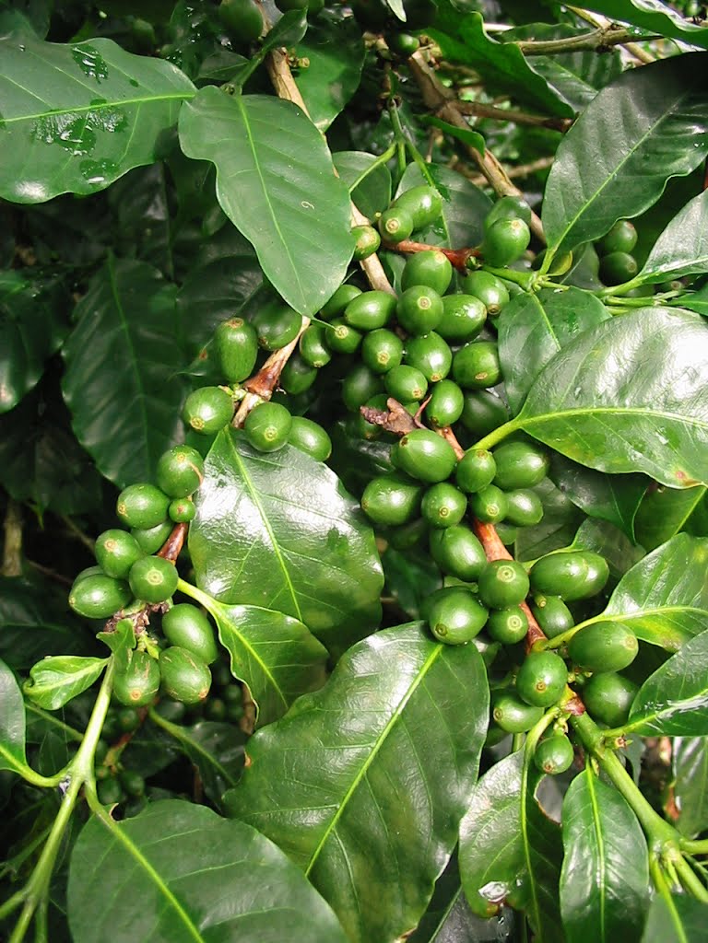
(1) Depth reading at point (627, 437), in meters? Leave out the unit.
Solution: 0.254
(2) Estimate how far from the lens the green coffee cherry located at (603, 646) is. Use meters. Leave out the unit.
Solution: 0.241
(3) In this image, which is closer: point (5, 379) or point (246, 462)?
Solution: point (246, 462)
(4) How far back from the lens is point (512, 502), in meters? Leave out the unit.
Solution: 0.262
